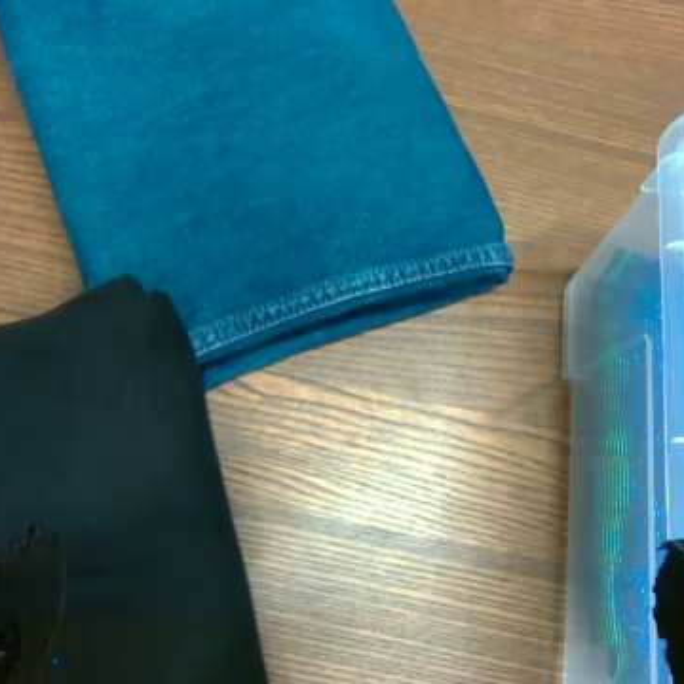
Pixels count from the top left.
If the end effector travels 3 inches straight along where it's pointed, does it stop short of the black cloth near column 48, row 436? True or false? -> True.
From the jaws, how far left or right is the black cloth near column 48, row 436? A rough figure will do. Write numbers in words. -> Left: five inches.
